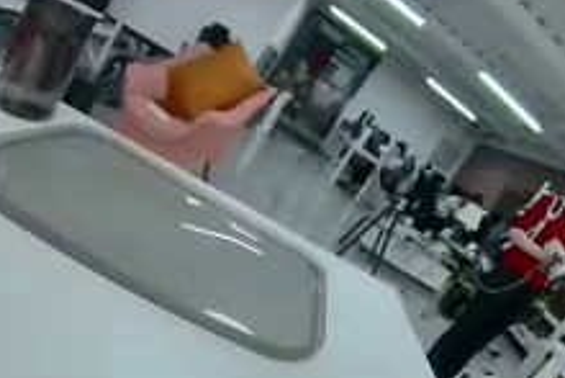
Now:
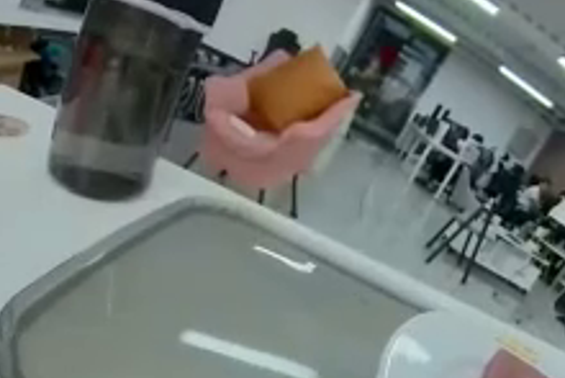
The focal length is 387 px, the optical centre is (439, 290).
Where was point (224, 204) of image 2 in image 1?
[103, 134]
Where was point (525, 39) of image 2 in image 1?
[450, 52]
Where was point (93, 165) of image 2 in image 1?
[21, 98]
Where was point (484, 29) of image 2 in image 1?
[413, 40]
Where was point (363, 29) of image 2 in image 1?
[296, 30]
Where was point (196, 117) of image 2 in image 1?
[117, 102]
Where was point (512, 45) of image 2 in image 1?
[439, 57]
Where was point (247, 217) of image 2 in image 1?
[117, 144]
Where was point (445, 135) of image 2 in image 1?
[367, 139]
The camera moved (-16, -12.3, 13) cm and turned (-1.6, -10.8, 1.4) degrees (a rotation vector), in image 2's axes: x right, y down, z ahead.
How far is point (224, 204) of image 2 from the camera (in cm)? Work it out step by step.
Same point in image 1: (103, 134)
Lens distortion: too large to triangulate
Depth by eye ≈ 31.7 cm
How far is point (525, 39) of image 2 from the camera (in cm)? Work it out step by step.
Same point in image 1: (450, 52)
Lens distortion: too large to triangulate
Depth by eye ≈ 455.3 cm
